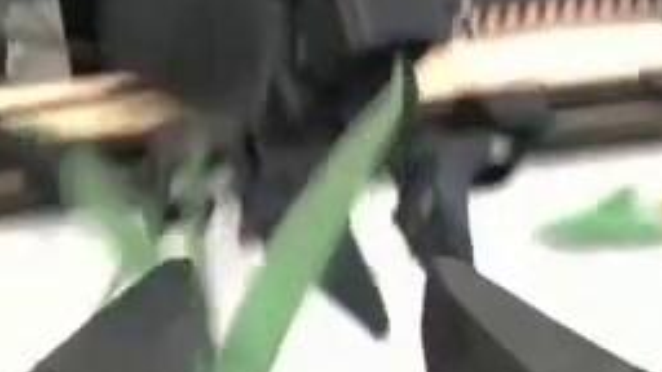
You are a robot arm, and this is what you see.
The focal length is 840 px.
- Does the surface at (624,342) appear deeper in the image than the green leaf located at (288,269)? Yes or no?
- Yes
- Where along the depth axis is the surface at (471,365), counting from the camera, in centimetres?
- 9.0cm
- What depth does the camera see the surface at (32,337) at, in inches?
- 19.6in
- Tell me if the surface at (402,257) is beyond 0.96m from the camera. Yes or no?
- No
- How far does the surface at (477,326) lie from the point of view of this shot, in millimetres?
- 87mm
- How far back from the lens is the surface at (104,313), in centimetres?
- 8.5cm
